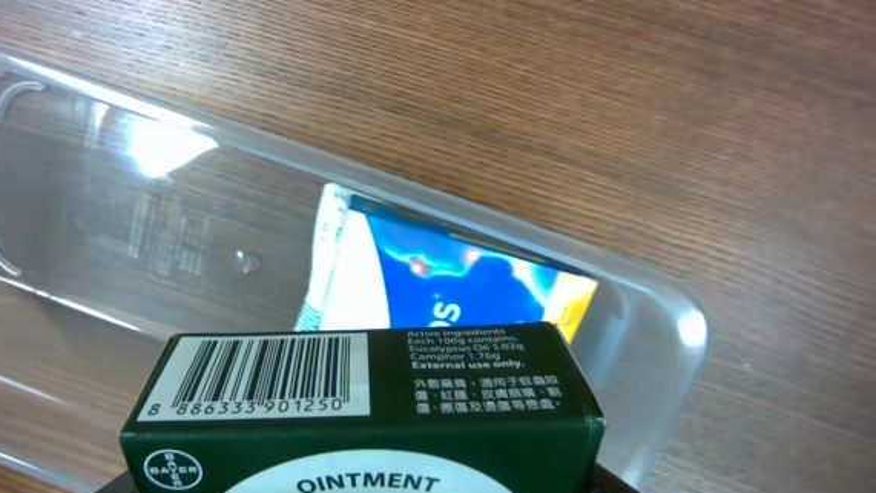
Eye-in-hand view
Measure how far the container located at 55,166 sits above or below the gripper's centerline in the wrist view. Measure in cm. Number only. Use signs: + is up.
1.8

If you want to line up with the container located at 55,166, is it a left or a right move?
left

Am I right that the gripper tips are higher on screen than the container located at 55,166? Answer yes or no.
No

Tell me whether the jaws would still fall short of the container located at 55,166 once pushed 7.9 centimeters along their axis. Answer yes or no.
Yes

